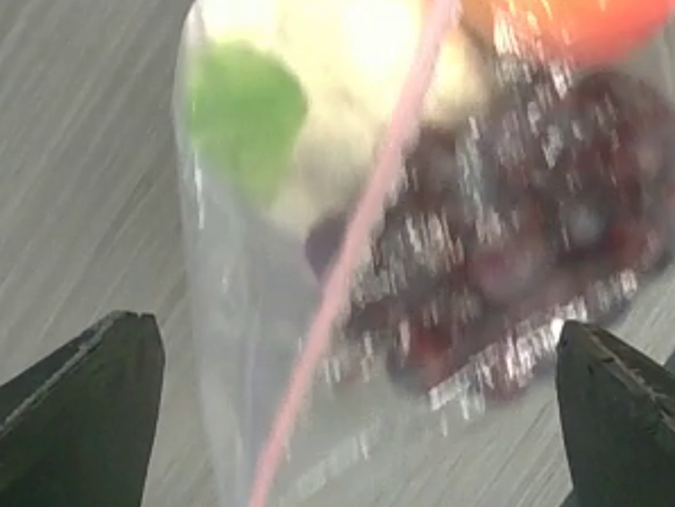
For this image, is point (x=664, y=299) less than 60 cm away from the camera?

yes

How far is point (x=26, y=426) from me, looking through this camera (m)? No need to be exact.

0.10 m

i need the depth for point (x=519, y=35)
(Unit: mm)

225 mm

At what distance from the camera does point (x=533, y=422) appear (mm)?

462 mm

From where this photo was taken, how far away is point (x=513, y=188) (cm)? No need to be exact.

23 cm

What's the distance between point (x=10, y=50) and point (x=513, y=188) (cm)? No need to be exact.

34 cm

